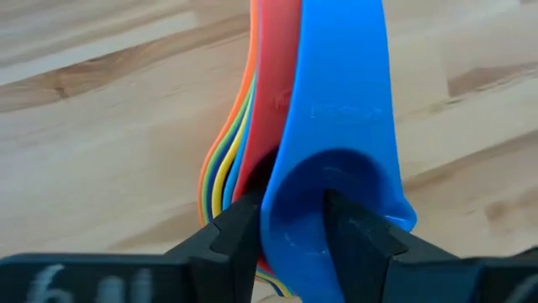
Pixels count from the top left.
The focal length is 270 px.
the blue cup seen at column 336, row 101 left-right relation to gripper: Right
